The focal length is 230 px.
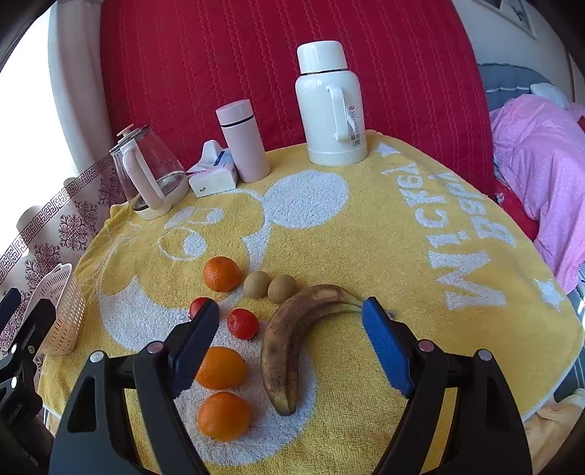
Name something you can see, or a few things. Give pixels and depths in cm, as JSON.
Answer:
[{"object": "banana", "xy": [293, 342], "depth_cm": 15.7}]

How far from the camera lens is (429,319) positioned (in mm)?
156

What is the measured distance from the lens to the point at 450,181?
30.0cm

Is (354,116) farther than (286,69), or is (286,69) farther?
(286,69)

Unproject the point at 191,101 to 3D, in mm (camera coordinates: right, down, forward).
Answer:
(-374, -529, 672)

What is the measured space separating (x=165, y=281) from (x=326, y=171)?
0.314 meters

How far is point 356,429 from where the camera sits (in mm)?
109

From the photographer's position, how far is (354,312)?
18.4 centimetres

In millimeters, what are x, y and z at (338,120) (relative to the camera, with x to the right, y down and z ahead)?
(77, -194, 318)

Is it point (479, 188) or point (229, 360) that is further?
point (479, 188)

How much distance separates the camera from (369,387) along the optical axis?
0.434 ft

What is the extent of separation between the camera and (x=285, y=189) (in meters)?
0.361

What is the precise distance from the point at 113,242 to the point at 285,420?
0.498 m

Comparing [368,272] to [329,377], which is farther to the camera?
[368,272]

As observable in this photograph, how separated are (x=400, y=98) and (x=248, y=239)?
2.630ft

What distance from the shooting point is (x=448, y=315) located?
0.500ft

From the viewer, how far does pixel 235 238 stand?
0.981 feet

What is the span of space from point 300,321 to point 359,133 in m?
0.355
